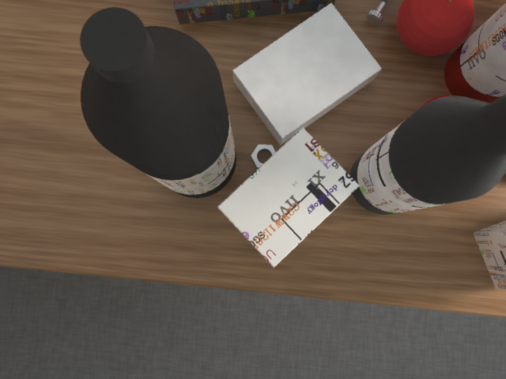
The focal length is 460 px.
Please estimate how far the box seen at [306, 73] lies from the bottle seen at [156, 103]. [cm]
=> about 28.1 centimetres
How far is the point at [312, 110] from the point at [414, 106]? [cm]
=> about 12.6 centimetres
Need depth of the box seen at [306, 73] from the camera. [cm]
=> about 49.0 centimetres
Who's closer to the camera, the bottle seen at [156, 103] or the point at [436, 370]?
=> the bottle seen at [156, 103]
